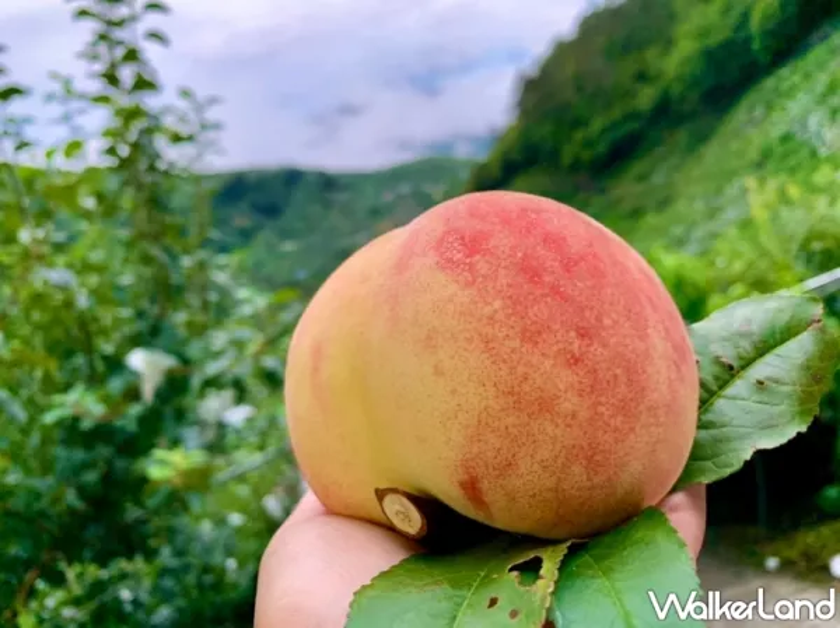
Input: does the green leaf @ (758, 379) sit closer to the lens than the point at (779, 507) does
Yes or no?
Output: Yes.
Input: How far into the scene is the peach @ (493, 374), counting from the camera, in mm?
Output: 278 millimetres.
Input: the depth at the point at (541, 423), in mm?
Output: 276 millimetres.
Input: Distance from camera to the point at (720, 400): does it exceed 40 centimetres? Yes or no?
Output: No.
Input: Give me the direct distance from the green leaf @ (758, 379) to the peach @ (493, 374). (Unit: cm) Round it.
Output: 8 centimetres.
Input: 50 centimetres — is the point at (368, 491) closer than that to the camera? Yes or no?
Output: Yes.
